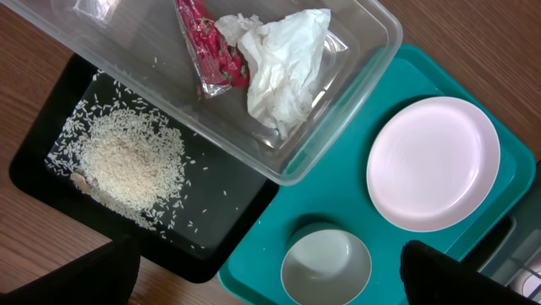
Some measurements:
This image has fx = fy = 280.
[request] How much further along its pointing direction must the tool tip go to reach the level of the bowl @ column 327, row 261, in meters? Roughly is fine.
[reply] approximately 0.22 meters
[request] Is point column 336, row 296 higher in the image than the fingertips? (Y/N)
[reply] N
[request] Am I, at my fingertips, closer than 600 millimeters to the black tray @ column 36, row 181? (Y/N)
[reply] Y
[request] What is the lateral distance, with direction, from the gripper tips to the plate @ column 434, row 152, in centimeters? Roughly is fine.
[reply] 23 centimeters right
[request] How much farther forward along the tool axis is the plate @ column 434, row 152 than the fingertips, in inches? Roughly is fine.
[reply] approximately 11 inches
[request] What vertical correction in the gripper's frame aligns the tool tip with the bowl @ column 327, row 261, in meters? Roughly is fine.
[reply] 0.25 meters down
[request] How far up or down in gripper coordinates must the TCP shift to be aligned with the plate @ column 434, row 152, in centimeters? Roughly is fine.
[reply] 9 centimeters down
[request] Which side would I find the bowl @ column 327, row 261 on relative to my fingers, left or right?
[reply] right
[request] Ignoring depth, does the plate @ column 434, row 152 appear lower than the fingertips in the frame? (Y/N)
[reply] N
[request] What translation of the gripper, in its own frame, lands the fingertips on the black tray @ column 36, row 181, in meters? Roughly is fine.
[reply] 0.30 meters left, then 0.11 meters down, then 0.22 meters forward
